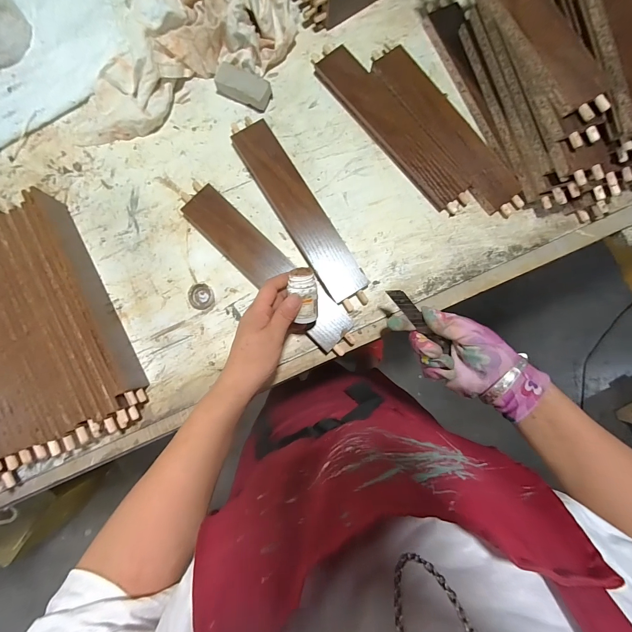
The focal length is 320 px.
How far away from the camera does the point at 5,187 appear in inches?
16.16

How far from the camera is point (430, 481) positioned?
7.98 inches

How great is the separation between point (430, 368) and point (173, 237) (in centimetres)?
35.4

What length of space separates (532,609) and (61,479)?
479 mm

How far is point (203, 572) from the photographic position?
0.188m

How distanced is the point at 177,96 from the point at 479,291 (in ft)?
1.581

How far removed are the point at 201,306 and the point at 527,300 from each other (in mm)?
1469

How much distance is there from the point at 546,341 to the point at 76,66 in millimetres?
1695

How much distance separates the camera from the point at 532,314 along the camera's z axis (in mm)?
1399

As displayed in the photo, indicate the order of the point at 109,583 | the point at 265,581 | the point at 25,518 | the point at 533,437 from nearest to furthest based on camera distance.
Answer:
the point at 265,581, the point at 109,583, the point at 533,437, the point at 25,518

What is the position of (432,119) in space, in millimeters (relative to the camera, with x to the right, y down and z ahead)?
(156, -262, 423)

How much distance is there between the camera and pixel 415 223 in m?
0.420

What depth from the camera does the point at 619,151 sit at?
14.14 inches

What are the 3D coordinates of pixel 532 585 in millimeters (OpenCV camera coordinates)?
(108, 135, 159)

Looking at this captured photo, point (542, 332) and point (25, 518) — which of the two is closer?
point (25, 518)

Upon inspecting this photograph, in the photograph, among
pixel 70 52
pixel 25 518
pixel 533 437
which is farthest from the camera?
pixel 25 518

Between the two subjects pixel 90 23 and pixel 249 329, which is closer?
pixel 249 329

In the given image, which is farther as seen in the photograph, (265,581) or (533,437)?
(533,437)

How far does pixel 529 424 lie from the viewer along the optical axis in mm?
327

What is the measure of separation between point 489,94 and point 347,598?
1.801ft

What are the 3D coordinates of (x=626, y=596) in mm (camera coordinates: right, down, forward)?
(151, 137, 154)

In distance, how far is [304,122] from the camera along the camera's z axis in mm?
432

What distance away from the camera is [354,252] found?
41.2 centimetres
